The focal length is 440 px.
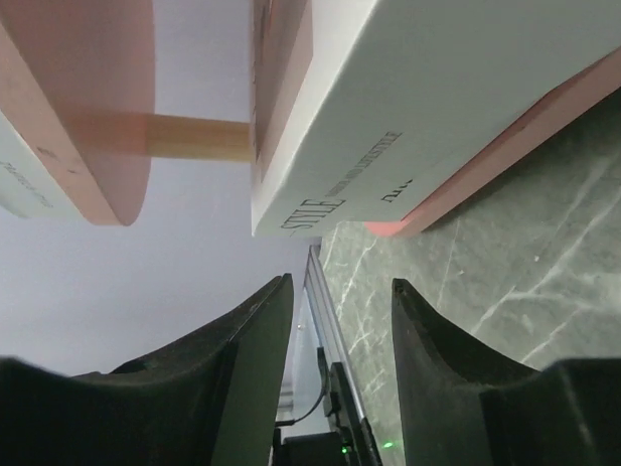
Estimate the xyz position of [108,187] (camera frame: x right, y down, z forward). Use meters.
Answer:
(-0.090, -0.020, 0.205)

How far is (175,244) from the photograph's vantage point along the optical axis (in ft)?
1.998

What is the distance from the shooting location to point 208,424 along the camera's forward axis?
0.069m

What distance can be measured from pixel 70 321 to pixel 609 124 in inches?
27.92

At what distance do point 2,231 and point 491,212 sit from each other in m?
0.589

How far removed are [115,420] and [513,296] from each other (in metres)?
0.186

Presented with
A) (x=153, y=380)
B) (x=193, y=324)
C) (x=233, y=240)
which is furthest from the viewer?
(x=193, y=324)

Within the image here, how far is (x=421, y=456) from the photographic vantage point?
0.251 feet

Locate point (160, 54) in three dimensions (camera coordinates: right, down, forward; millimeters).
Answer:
(-156, -187, 473)

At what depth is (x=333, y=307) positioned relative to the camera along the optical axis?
20.18 inches

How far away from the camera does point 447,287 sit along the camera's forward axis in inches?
10.01

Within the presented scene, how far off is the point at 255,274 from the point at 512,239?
492 millimetres

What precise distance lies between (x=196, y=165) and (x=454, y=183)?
0.412m

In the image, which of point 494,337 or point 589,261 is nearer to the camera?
point 589,261

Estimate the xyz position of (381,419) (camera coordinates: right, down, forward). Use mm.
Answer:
(59, 153, 354)

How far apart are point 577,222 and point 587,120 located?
0.039 m

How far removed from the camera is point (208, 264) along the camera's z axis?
632mm

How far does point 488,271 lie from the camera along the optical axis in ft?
0.703

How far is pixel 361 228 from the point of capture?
1.362 feet

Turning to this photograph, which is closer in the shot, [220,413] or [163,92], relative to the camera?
[220,413]

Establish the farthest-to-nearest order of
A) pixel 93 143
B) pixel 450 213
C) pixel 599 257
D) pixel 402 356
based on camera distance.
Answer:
pixel 450 213 > pixel 93 143 > pixel 599 257 > pixel 402 356

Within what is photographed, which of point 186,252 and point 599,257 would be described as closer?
point 599,257

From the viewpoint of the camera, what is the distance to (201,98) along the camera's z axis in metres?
0.503
